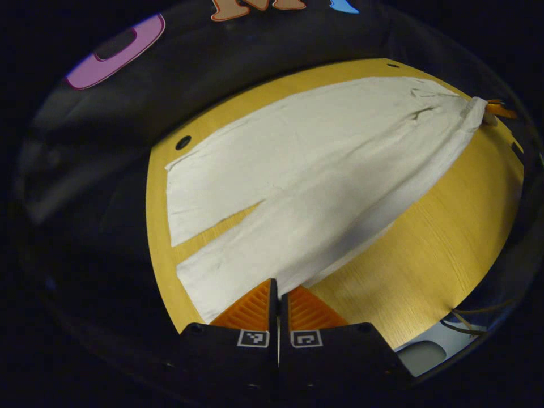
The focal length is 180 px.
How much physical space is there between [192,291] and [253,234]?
0.392 ft

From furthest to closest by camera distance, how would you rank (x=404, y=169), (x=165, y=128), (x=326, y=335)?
(x=165, y=128) > (x=404, y=169) > (x=326, y=335)

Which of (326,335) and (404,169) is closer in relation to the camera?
(326,335)

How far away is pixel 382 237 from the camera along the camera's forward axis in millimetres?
159

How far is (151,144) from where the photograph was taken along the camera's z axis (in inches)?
15.36

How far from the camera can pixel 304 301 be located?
106mm

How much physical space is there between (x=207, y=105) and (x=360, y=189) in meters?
0.41

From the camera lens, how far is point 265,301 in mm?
109

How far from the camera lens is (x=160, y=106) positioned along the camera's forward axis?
0.989 ft

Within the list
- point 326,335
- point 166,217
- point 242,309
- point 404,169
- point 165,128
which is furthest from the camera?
point 165,128

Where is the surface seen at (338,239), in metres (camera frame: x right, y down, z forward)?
(0.065, 0.040, 0.166)

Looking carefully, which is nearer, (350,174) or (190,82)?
(350,174)

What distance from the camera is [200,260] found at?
20.4 centimetres

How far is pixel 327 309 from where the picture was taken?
0.09 m

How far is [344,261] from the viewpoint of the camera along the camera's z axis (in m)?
0.16

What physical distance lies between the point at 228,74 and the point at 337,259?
0.46 meters

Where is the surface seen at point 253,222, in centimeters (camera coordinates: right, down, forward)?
(-2.1, 2.3, 20.2)

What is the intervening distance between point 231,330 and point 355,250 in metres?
0.14

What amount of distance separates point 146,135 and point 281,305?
1.642 ft

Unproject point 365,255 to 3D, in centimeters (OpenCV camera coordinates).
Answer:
(9.4, 5.9, 15.9)

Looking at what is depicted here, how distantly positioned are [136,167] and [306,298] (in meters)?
0.53

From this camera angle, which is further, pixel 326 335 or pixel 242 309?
pixel 242 309

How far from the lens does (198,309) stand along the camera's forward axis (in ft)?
0.58
